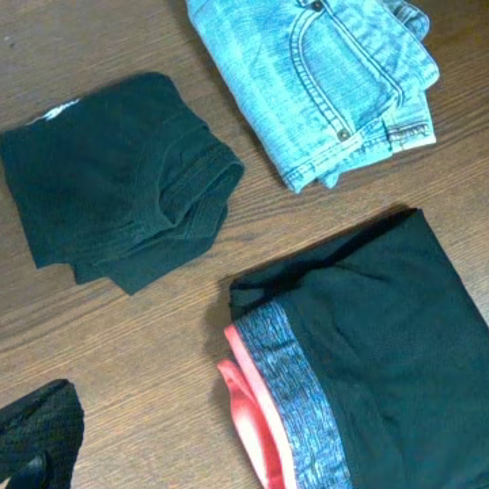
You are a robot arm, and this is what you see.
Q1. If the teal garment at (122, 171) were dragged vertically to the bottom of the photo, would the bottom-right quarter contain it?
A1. no

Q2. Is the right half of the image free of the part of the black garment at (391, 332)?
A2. no

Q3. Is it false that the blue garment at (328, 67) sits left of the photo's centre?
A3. yes

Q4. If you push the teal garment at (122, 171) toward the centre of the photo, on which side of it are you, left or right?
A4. left

